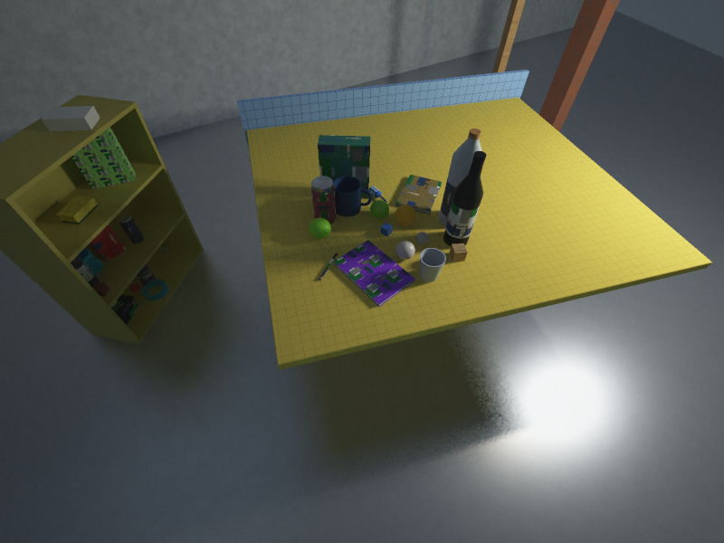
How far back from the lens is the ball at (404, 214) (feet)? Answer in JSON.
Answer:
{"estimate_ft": 3.7}
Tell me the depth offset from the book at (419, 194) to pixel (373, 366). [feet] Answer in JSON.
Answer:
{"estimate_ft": 1.0}
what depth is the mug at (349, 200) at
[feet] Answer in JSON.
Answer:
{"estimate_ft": 3.8}
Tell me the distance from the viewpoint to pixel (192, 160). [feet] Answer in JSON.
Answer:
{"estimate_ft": 8.4}
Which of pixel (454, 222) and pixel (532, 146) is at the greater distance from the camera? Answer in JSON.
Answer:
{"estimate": "pixel (532, 146)"}
